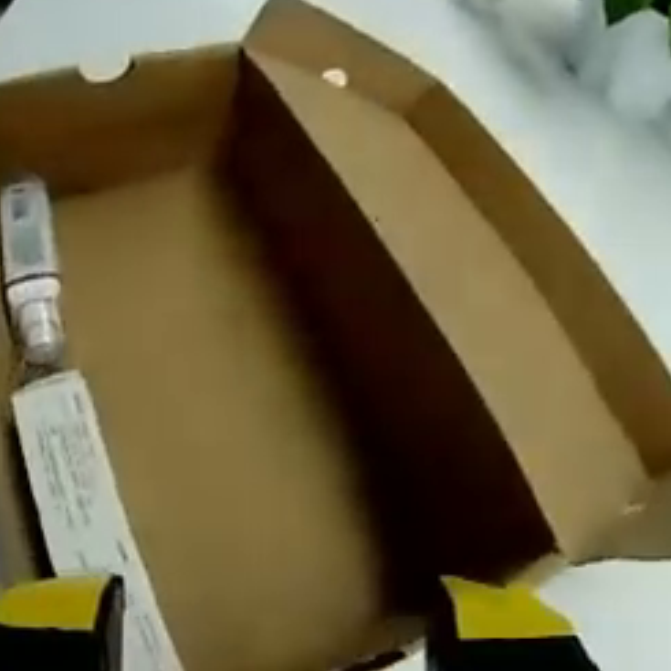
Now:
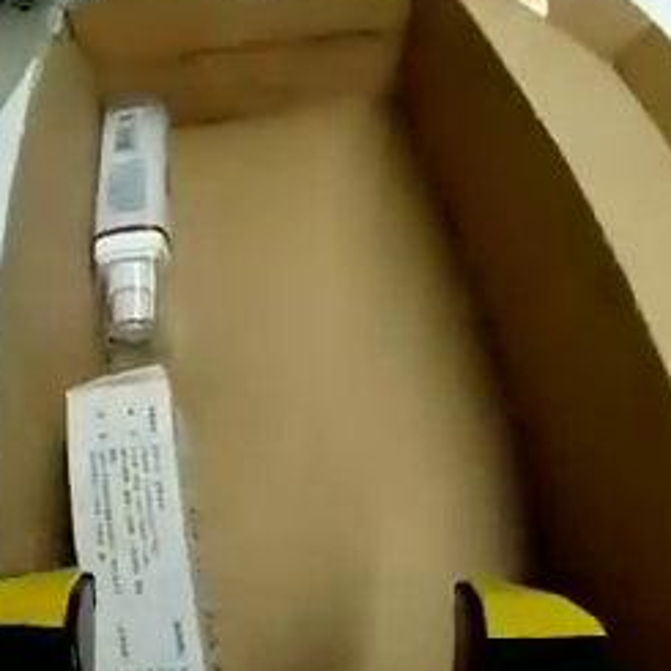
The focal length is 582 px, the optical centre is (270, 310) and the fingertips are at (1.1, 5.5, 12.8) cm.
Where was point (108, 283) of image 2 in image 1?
[20, 319]
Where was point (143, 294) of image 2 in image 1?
[50, 325]
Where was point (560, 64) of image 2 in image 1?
[354, 126]
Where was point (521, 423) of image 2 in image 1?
[356, 397]
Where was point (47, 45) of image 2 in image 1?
out of view
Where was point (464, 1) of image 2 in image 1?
[276, 85]
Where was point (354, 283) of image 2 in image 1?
[210, 308]
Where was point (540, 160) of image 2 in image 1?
[340, 204]
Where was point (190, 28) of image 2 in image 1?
[66, 116]
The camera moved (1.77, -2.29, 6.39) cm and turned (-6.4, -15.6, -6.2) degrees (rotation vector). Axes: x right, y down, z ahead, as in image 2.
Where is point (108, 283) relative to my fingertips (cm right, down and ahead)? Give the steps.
Match in image 1: (20, 319)
Lens distortion: too large to triangulate
Estimated depth ≈ 20.8 cm
Right of the camera ≈ -6.0 cm
Down from the camera ≈ -1.0 cm
From the fingertips = (right, down, depth) - fingertips = (-6.0, -1.0, 20.8) - (1.1, 5.5, 12.8) = (-7.1, -6.5, 8.0) cm
Between the fingers? no
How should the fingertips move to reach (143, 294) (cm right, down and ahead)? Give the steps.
Match in image 1: (50, 325)
Lens distortion: too large to triangulate
Estimated depth ≈ 20.5 cm
Right of the camera = (x - centre x) × depth / focal length = (143 - 270) × 20.5 / 582 = -4.5 cm
Down from the camera = (y - centre y) × depth / focal length = (294 - 310) × 20.5 / 582 = -0.6 cm
From the fingertips = (right, down, depth) - fingertips = (-4.5, -0.6, 20.5) - (1.1, 5.5, 12.8) = (-5.6, -6.1, 7.7) cm
Between the fingers? no
